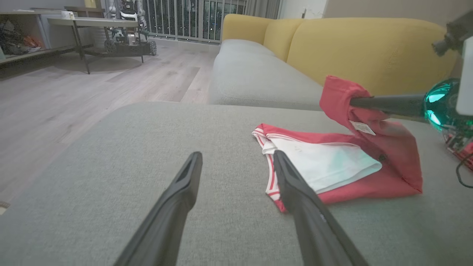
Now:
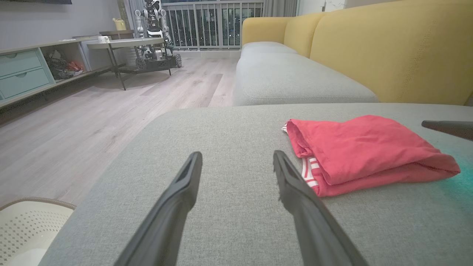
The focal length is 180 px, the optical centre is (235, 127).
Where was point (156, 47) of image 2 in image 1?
[129, 31]
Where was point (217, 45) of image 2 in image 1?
[196, 37]
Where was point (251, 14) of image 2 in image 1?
[233, 11]
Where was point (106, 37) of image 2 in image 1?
[71, 13]
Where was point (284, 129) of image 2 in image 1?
[254, 134]
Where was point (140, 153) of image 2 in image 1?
[88, 151]
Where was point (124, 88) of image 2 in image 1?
[88, 71]
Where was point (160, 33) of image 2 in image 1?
[135, 16]
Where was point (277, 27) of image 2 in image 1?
[258, 27]
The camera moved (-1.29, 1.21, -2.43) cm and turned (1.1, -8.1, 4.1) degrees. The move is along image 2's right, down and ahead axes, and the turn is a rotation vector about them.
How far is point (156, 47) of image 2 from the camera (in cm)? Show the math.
Same point in image 1: (129, 31)
Lens distortion: small
Without the rotation = (129, 31) rotated by (-1.1, 8.1, -4.1) degrees = (156, 48)
Shift in y = 48 - 47 = 1 px, too small to triangulate
Depth: about 272.5 cm
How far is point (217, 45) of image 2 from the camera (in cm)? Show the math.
Same point in image 1: (196, 37)
Lens distortion: small
Without the rotation = (196, 37) rotated by (-1.1, 8.1, -4.1) degrees = (216, 45)
Shift in x = 216 - 217 = -1 px, too small to triangulate
Depth: about 365.4 cm
